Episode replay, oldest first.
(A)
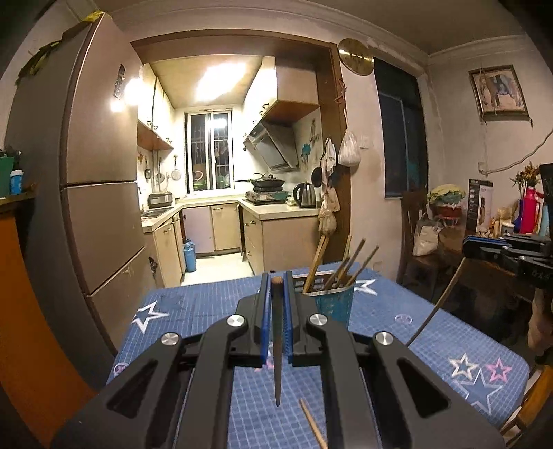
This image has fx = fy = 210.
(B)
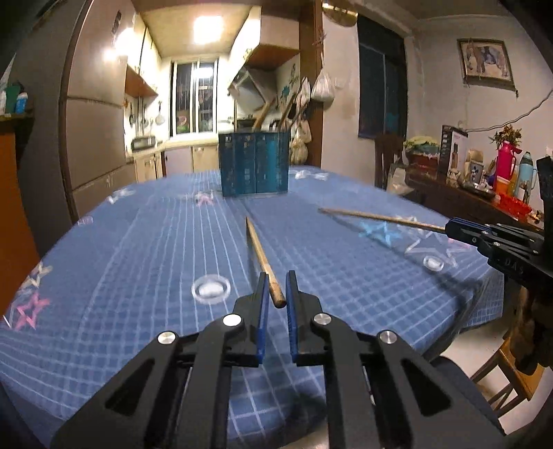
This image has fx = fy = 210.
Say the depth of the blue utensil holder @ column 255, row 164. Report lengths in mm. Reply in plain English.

Estimated at 415 millimeters.

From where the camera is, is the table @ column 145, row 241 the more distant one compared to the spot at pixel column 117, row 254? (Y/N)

Y.

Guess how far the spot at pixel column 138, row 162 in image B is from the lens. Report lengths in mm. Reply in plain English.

1354 millimeters from the camera.

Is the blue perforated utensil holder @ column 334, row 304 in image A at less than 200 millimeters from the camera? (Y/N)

N.

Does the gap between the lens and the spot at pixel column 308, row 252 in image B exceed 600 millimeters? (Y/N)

N.

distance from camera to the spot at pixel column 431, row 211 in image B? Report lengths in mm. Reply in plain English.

About 384 millimeters from the camera.

